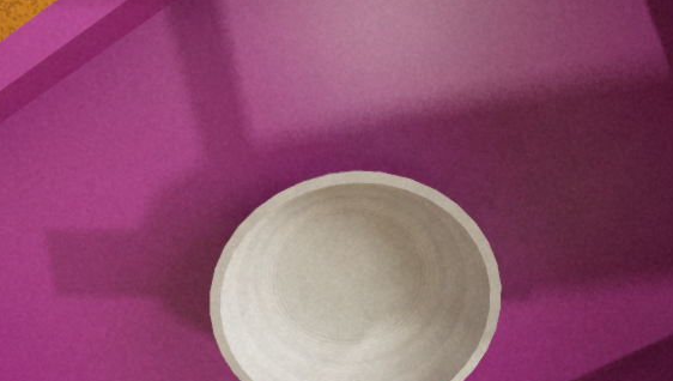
Prompt: How far apart are the surface at (52, 40) and the bowl near (355, 298) in real space, point to point?
A) 5.5 centimetres
B) 26.1 centimetres
C) 12.0 centimetres
Response: C

Prompt: Depth estimate for the surface at (539, 237), please.
A) 19.2 centimetres
B) 41.2 centimetres
C) 9.0 centimetres
D) 4.2 centimetres
Response: A

Prompt: Judging from the image, how far is the surface at (333, 48) from the bin near (259, 90)?
A) 1.1 centimetres
B) 2.4 centimetres
Response: B

